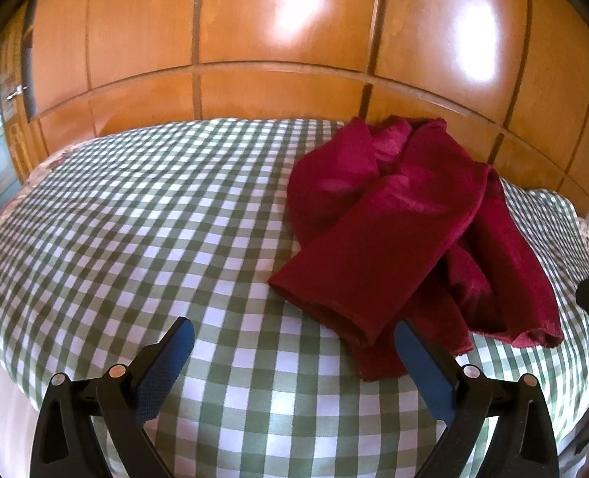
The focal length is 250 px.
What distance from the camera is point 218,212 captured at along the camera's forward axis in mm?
268

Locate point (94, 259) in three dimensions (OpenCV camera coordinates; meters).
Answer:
(-0.221, 0.018, 0.204)

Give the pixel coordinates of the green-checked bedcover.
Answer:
(136, 225)

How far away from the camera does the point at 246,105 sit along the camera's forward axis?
53.5cm

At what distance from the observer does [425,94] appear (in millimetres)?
459

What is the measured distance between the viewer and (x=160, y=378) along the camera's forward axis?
6.6cm

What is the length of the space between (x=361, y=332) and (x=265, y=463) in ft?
0.364

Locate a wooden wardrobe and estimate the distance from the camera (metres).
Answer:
(279, 47), 0.435 metres

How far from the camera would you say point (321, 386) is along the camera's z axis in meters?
0.146

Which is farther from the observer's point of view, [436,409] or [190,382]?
[190,382]

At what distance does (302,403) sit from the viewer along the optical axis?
135mm

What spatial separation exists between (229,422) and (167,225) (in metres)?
0.209

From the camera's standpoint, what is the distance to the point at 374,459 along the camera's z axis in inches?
4.12

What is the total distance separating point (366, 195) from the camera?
0.249m

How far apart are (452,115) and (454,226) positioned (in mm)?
487

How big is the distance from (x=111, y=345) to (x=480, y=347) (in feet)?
1.074

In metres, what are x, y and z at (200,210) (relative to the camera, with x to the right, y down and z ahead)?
(-0.108, -0.033, 0.267)

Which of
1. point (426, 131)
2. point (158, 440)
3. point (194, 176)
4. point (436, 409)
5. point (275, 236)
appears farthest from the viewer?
point (426, 131)

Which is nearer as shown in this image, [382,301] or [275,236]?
[382,301]
